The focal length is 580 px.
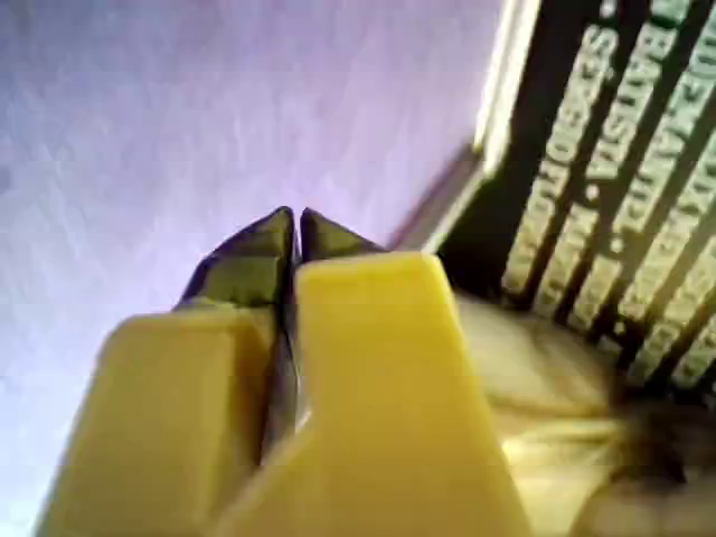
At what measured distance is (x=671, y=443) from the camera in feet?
2.071
